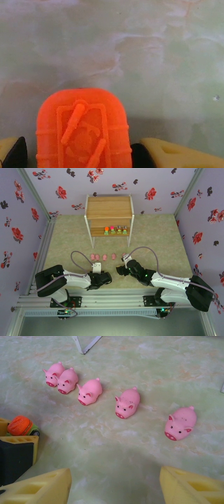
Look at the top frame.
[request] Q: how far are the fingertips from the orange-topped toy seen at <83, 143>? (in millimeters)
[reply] The gap from the gripper tips to the orange-topped toy seen at <83, 143> is around 34 mm.
